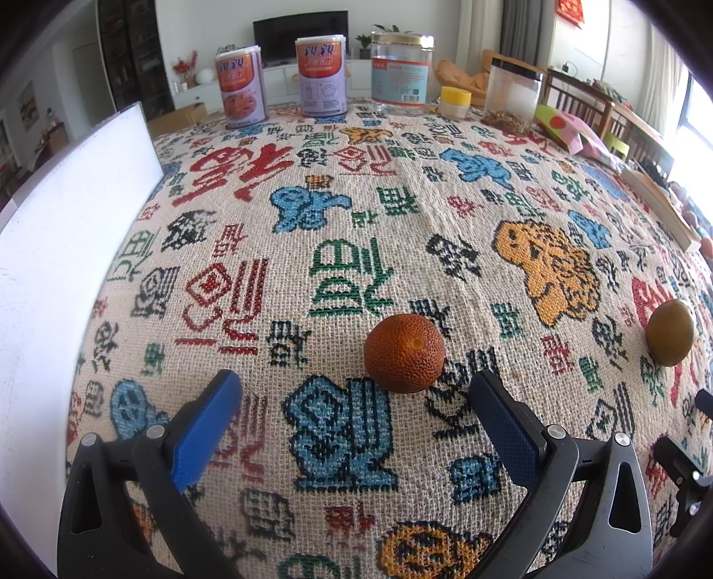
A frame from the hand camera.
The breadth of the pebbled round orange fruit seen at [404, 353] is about 3.1 cm.
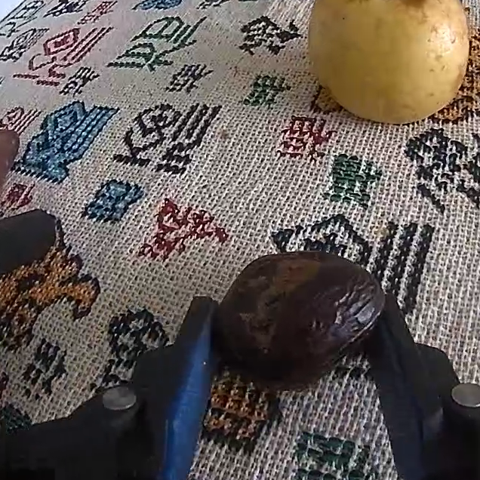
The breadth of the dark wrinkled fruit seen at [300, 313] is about 3.5 cm.
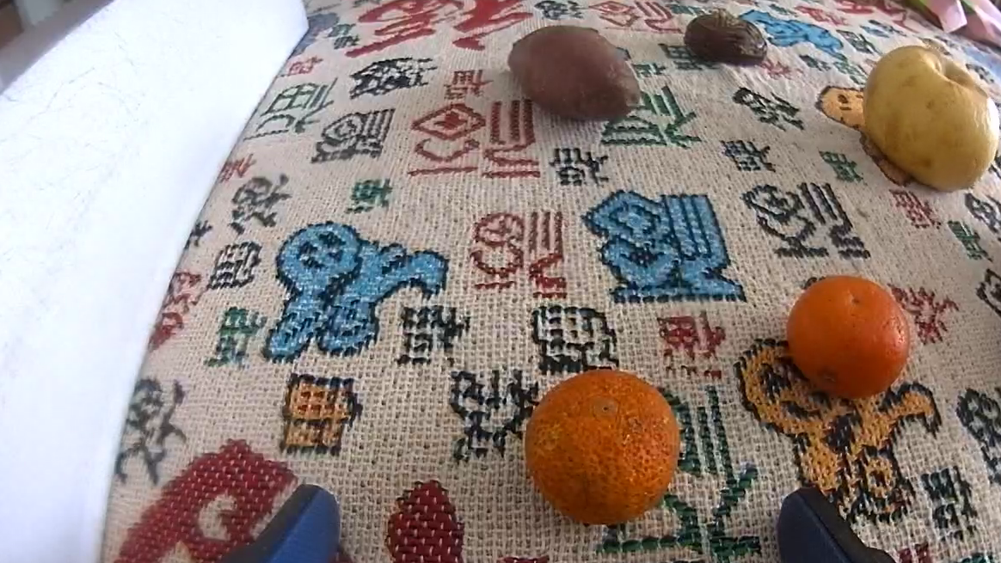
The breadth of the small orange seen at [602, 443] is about 3.0 cm.
